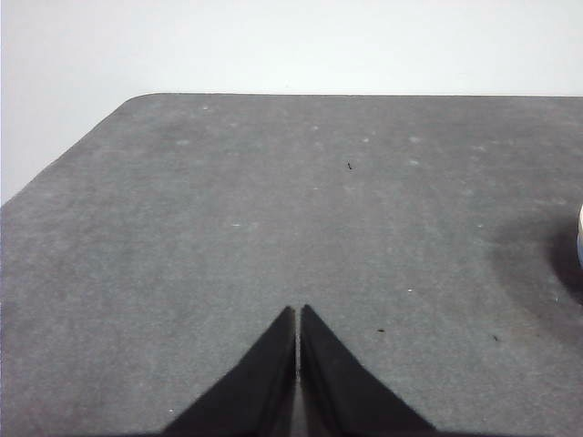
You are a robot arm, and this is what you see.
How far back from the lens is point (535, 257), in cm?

about 33.6 cm

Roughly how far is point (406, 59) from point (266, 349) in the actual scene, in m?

about 0.666 m

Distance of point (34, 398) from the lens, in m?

about 0.228 m

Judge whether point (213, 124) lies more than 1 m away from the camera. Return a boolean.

false

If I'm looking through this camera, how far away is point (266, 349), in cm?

about 9.5 cm

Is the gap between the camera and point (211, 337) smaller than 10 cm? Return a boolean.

false

